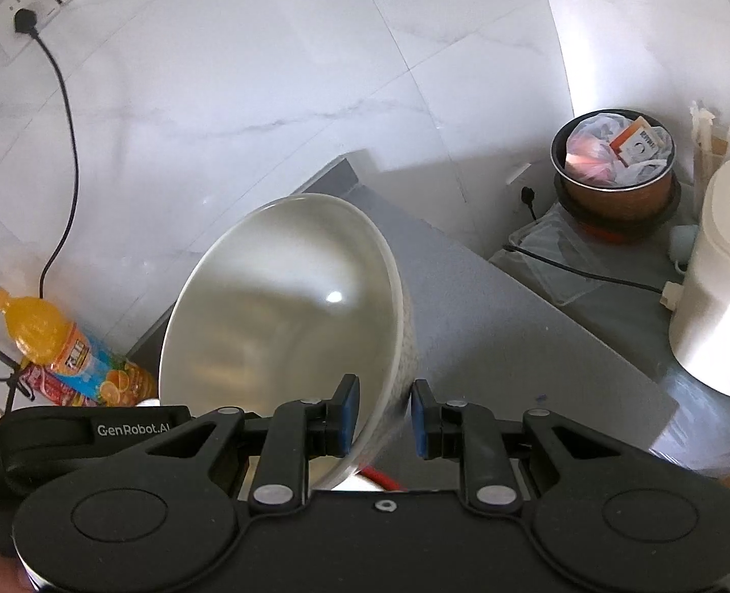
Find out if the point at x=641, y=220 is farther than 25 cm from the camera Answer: Yes
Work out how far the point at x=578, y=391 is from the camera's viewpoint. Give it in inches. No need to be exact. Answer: 10 in
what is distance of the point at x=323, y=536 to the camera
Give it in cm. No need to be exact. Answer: 5 cm
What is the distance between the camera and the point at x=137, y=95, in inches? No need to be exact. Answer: 14 in
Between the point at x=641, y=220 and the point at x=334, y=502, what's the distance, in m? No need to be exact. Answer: 0.66 m
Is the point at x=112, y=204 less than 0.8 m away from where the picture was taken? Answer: Yes
